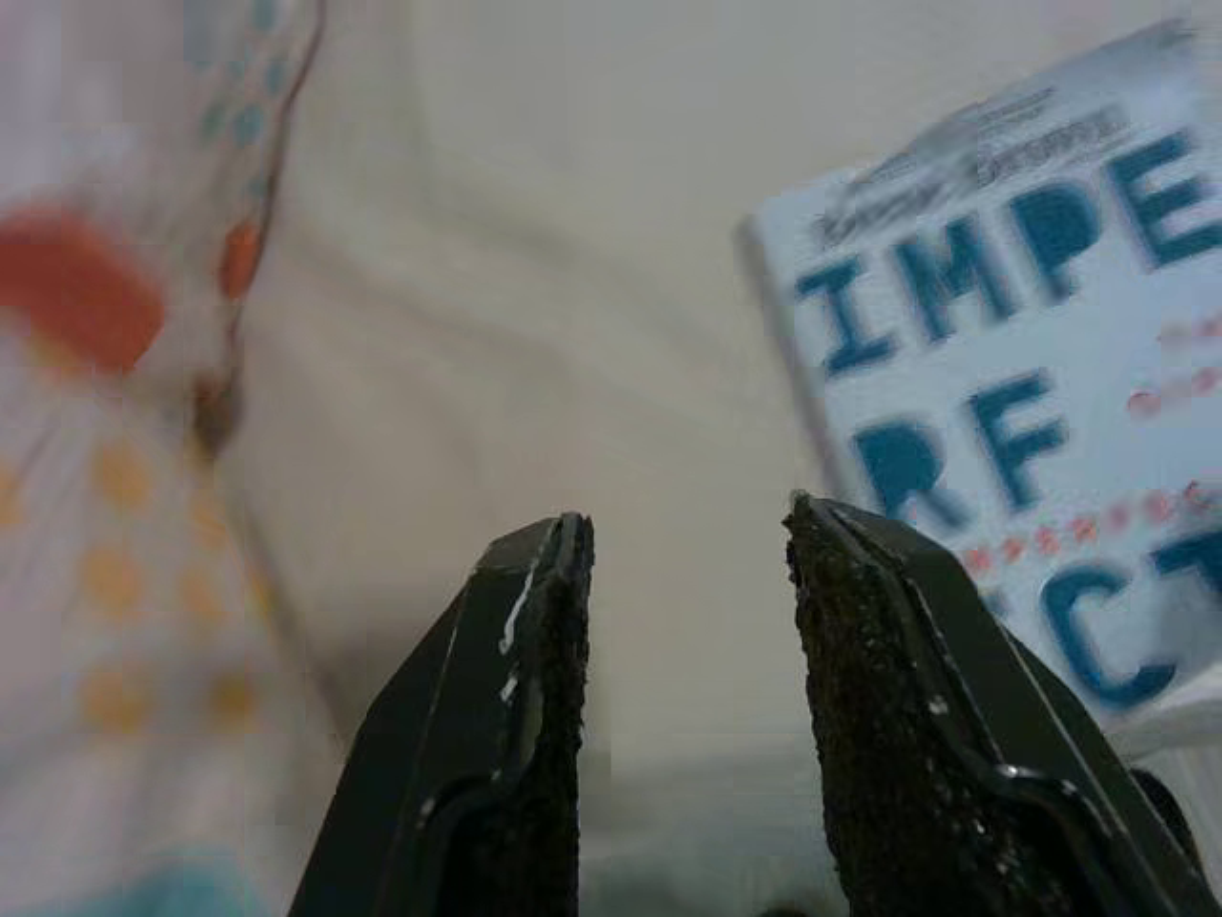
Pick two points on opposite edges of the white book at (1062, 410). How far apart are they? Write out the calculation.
Real size ~ 20.6 cm
Opposite edges: (959, 113), (1164, 703)
Apparent size = sqrt((1164 - 959)**2 + (703 - 113)**2) = 625 px
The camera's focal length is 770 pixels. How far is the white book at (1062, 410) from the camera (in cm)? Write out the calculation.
Distance = focal length * real size / apparent size = 770 * 20.6 / 625 = 25.4 cm
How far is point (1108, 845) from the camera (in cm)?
5.5
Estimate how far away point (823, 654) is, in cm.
9.5
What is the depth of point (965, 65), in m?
0.281
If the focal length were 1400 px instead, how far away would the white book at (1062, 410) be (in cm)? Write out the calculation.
Distance = focal length * real size / apparent size = 1400 * 20.6 / 625 = 46.1 cm
